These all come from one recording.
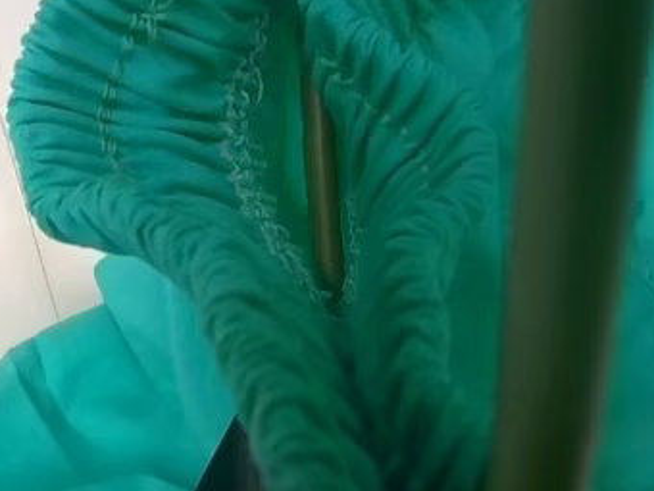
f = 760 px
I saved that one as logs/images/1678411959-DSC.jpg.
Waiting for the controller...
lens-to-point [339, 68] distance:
9.6 centimeters
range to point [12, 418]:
13.1 centimeters
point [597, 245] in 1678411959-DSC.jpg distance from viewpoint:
6.3 centimeters
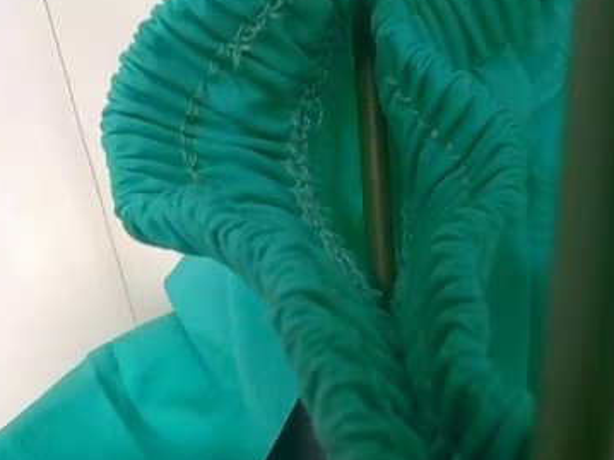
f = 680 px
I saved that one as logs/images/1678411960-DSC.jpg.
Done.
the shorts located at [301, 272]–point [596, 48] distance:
3.3 centimeters
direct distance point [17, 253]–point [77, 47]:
6.9 centimeters
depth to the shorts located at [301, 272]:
6.6 centimeters
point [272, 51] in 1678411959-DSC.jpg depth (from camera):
10.1 centimeters
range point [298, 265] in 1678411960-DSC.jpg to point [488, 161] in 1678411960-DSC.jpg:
4.0 centimeters
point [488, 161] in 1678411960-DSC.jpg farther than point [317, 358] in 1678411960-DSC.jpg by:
3.3 centimeters
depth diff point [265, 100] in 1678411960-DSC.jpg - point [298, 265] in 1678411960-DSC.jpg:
3.3 centimeters
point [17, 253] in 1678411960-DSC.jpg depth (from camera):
22.4 centimeters
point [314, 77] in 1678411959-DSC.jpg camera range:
9.8 centimeters
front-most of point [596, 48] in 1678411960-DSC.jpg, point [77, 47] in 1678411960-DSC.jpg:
point [596, 48] in 1678411960-DSC.jpg
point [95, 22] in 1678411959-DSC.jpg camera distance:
9.4 centimeters
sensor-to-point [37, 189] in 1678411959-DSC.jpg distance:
9.0 centimeters
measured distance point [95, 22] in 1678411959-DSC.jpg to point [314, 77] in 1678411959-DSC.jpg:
2.8 centimeters
